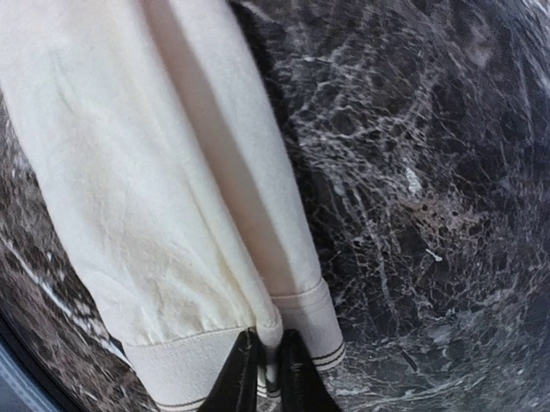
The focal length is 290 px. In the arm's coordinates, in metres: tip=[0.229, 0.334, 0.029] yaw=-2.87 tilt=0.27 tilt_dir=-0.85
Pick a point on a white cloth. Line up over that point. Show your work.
White cloth: at (140, 111)
Spot straight below the gripper: (267, 355)
Gap right in the image ≈ -0.040 m
Gap up in the image ≈ 0.083 m
Image right, in the arm's axes = (cos(yaw), sin(yaw)) = (cos(-2.87), sin(-2.87)) = (-0.963, -0.268)
Image up, in the arm's axes = (-sin(yaw), cos(yaw)) = (0.268, -0.963)
Move = gap right × image right + gap up × image up = -0.040 × (-0.963, -0.268) + 0.083 × (0.268, -0.963) = (0.061, -0.069) m
Goal = tip + move = (0.229, 0.334) + (0.061, -0.069) = (0.290, 0.265) m
Length of the move = √(0.061² + (-0.069)²) = 0.092 m
Lined up to begin with (within 0.02 m)? 0.092 ≥ 0.02, so no
